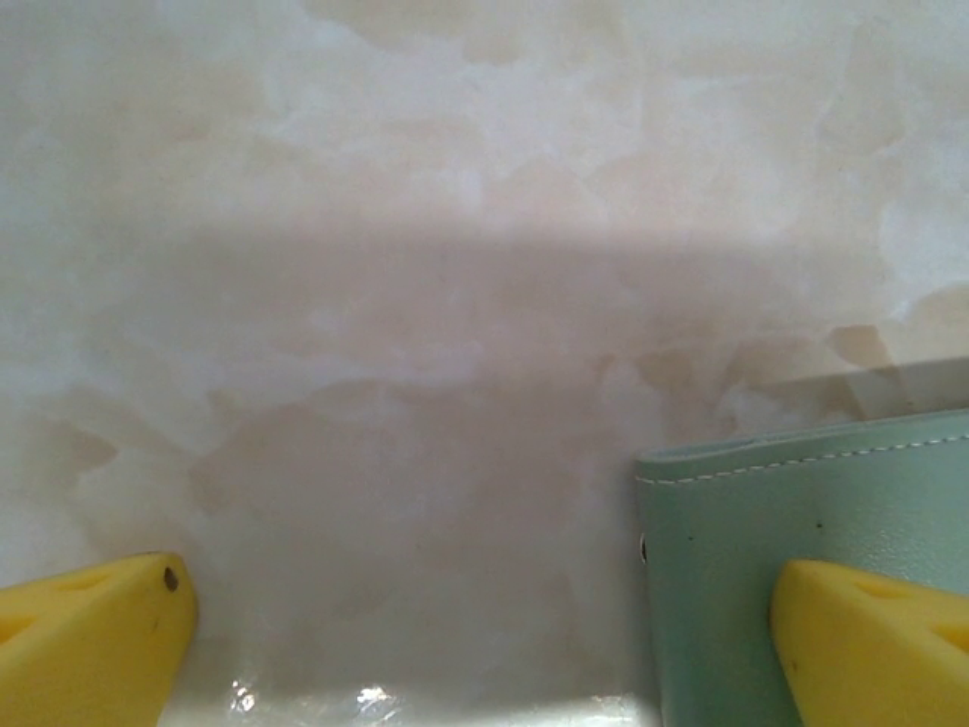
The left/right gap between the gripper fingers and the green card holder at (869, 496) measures 6.2 cm to the right.
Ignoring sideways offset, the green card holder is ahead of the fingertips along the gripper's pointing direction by 0.6 cm.
